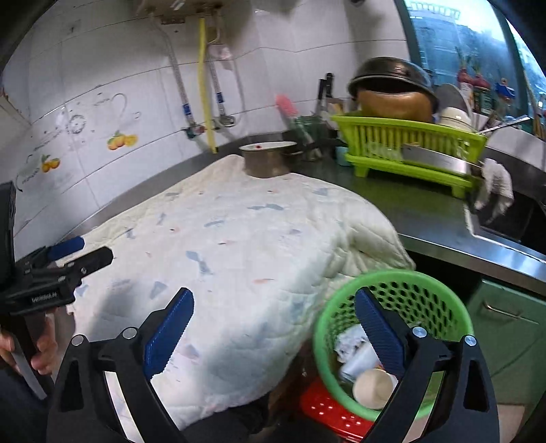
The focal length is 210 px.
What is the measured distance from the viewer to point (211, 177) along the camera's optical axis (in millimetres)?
703

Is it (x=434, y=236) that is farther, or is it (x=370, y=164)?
(x=370, y=164)

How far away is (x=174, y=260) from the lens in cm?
38.0

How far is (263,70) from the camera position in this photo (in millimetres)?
599

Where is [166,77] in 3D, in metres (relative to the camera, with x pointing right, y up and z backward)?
(-0.349, 0.513, -0.488)

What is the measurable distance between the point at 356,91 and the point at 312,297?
0.550 meters

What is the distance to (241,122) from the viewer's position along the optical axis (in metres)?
0.781

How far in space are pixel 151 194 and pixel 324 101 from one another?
761mm

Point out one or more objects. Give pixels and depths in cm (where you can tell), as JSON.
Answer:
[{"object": "green perforated bin", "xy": [440, 300], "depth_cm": 27.5}, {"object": "red stool", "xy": [328, 412]}, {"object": "paper cup", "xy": [372, 387]}, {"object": "cloth", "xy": [239, 259], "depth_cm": 34.7}, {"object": "sink", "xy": [512, 218]}]

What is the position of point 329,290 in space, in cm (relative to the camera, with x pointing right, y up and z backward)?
(13.5, -13.7, -46.5)

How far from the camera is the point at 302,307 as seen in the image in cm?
33.0

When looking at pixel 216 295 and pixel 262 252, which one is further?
pixel 262 252

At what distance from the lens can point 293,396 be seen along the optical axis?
61.6 centimetres

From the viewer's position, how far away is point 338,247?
0.379 meters

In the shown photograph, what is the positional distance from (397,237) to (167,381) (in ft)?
1.393

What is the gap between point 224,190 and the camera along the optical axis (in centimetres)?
63.1

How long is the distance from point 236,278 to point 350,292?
7.71 inches

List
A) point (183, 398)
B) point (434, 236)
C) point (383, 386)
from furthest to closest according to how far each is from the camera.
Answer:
point (434, 236)
point (383, 386)
point (183, 398)
